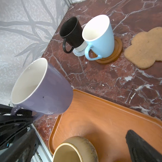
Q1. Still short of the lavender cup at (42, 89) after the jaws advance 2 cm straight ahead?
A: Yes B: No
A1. A

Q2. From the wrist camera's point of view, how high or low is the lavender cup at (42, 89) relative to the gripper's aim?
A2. 1.3 cm up

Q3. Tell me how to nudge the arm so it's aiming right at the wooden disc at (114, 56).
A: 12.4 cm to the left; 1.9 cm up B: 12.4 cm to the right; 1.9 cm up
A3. B

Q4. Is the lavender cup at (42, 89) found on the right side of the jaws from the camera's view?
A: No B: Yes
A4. A

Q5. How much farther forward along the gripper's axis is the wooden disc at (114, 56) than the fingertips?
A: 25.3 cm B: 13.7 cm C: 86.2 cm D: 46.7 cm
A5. A

